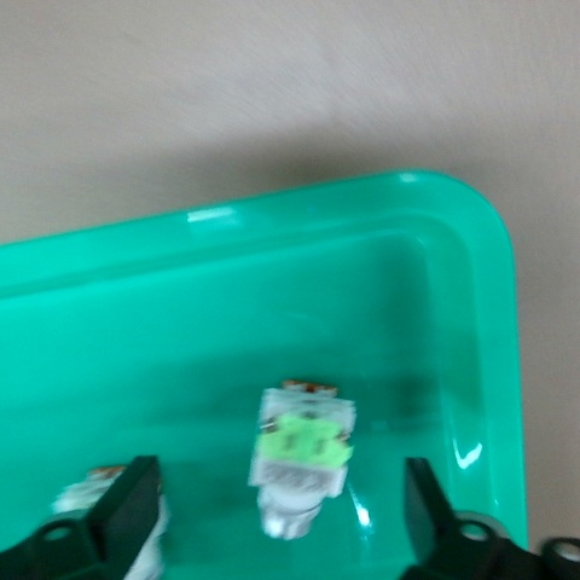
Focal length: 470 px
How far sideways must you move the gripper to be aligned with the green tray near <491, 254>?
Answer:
right: 2.8 inches
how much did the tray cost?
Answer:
the photo doesn't show what it cost, so i can't tell.
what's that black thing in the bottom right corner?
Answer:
it looks like one of the gripper's fingers.
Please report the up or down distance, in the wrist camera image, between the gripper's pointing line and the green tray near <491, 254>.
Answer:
up: 3.0 inches
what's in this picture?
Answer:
a black gripper is over a shiny green tray holding two small whitish parts, one of them with a bright yellow-green patch, on a plain greyish-beige surface.
